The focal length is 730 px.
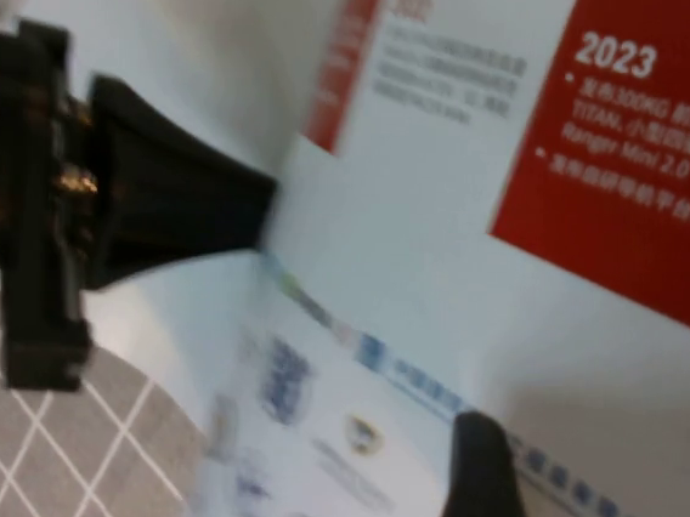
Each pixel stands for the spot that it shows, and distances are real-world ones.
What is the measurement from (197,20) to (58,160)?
0.115 metres

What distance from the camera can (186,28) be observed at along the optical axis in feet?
0.967

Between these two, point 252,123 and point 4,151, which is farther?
point 252,123

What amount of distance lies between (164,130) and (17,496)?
24.5 cm

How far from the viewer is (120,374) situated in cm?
33.5

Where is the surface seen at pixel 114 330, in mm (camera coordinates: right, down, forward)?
(-104, 33, 333)

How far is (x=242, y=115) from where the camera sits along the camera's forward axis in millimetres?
282

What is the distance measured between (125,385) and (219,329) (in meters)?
0.068

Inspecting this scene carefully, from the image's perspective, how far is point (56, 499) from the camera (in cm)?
36.4

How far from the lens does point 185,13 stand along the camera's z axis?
0.967 ft

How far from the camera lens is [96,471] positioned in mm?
348

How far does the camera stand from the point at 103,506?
34.6 cm

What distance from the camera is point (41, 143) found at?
7.55 inches

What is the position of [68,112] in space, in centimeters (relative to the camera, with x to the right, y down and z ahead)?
(-7.9, -4.2, 21.4)

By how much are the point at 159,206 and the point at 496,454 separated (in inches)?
6.16

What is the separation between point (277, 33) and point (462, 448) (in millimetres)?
204

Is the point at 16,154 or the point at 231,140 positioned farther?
the point at 231,140

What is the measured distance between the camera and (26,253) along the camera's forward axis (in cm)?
18.9

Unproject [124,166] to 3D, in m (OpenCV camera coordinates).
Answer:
(-0.065, -0.027, 0.219)

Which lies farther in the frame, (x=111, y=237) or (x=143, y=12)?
(x=143, y=12)

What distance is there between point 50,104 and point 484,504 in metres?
0.163
